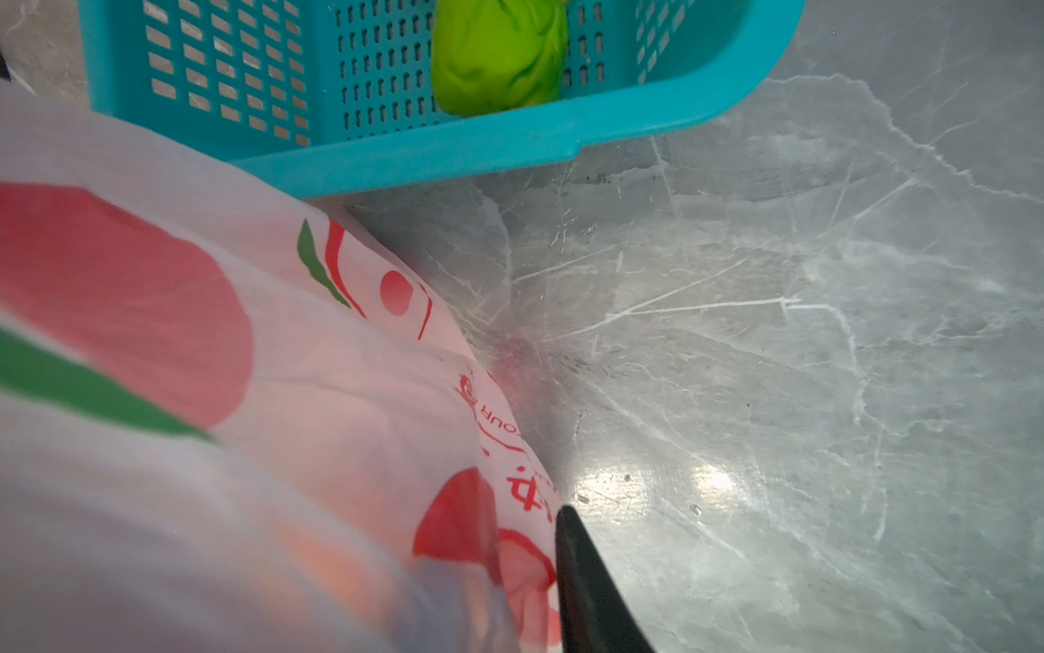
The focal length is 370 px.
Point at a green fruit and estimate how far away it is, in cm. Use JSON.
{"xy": [498, 42], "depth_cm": 15.5}
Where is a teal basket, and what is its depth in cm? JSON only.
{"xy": [291, 87], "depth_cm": 22.4}
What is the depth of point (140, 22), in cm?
16.1
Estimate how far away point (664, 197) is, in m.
0.205
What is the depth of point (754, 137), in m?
0.193
